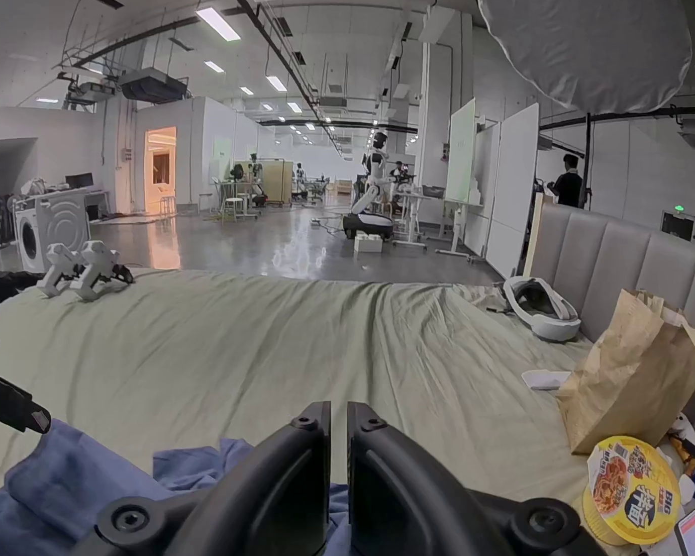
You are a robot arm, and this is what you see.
The surface at (453, 135) or the surface at (358, 391), farther from camera?
=> the surface at (453, 135)
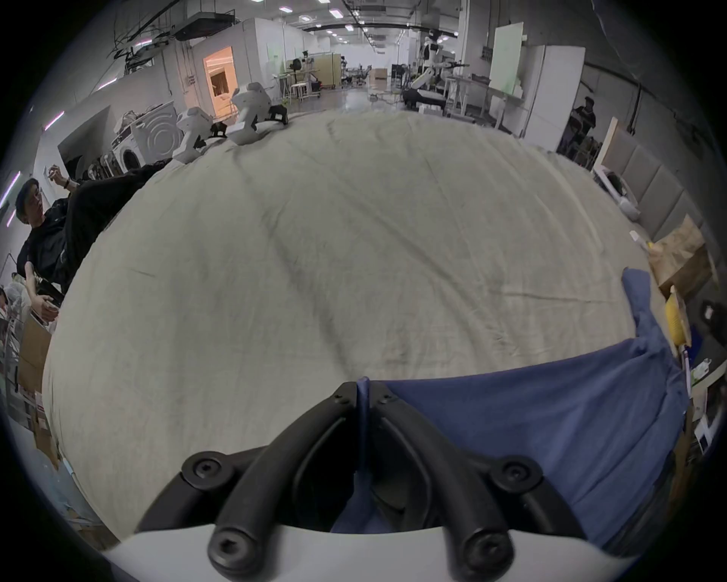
The surface at (300, 266) or the surface at (345, 319), farther from camera?
=> the surface at (300, 266)
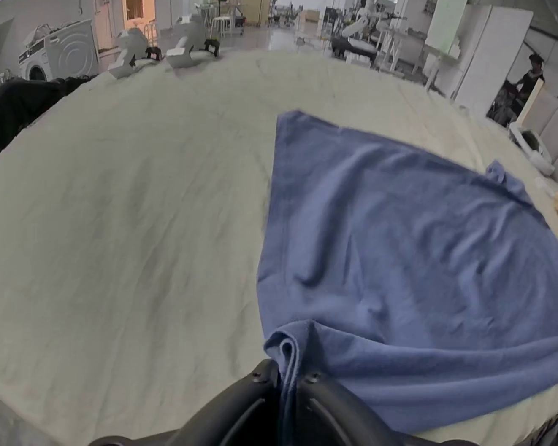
The surface at (136, 296) or the surface at (117, 130), farther from camera?
=> the surface at (117, 130)
